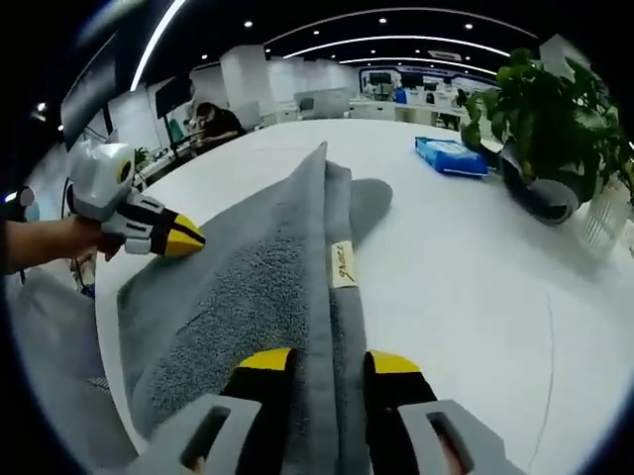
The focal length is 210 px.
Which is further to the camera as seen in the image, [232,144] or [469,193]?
[232,144]

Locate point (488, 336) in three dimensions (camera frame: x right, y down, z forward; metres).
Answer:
(0.116, 0.059, 0.107)

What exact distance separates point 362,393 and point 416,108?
10.312ft

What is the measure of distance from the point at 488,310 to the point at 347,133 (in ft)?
2.208

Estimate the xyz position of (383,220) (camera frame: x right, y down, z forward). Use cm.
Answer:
(6.2, -3.7, 21.9)

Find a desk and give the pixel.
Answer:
[263, 142]

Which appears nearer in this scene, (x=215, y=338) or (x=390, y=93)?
(x=215, y=338)

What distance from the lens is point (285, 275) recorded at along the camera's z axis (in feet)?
0.437

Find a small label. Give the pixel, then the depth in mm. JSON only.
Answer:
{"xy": [342, 265], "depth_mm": 142}

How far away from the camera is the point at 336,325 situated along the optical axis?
116mm

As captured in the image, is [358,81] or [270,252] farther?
[358,81]

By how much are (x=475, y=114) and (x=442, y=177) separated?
0.635 ft

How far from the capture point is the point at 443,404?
0.168 feet

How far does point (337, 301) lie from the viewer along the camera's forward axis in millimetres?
125

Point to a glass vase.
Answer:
(604, 213)

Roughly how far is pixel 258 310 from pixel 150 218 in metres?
0.187

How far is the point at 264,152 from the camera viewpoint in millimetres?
533

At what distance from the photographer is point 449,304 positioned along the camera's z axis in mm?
135

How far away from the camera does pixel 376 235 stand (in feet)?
0.664

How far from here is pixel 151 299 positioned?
0.157 meters
